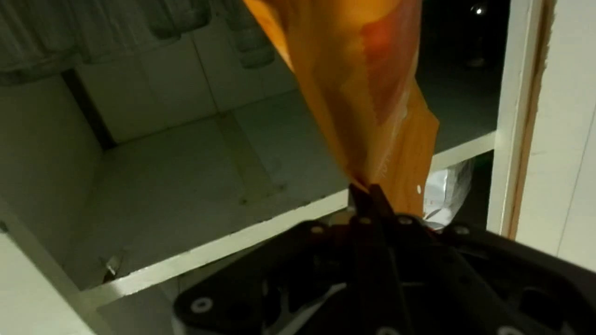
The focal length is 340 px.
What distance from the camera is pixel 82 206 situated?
1.313 ft

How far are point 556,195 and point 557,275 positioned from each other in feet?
1.293

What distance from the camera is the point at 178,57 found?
0.581 meters

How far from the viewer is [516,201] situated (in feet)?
1.493

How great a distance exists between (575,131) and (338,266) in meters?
0.374

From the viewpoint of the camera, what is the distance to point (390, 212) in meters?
0.135

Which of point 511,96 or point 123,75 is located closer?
point 511,96

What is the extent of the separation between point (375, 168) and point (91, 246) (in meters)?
0.297

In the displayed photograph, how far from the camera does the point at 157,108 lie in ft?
1.941

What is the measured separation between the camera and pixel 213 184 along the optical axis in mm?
385

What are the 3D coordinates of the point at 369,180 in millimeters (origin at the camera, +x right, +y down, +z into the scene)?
(33, 6, 160)

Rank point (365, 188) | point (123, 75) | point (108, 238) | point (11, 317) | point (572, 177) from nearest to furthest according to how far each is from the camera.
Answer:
point (365, 188), point (11, 317), point (108, 238), point (572, 177), point (123, 75)

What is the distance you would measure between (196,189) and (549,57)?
15.49 inches

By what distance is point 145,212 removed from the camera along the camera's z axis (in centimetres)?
36.0

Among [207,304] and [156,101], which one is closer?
[207,304]

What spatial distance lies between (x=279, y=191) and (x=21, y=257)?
0.678ft

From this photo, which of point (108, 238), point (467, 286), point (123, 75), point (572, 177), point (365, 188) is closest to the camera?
point (467, 286)

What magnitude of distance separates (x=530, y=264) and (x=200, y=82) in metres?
0.586

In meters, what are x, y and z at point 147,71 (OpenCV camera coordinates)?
(-0.251, -0.161, 0.574)

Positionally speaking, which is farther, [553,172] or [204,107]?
[204,107]

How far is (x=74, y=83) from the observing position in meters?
0.528

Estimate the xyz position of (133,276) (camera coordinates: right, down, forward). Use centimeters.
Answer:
(-13.6, 9.1, 28.4)

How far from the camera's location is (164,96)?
0.591 m
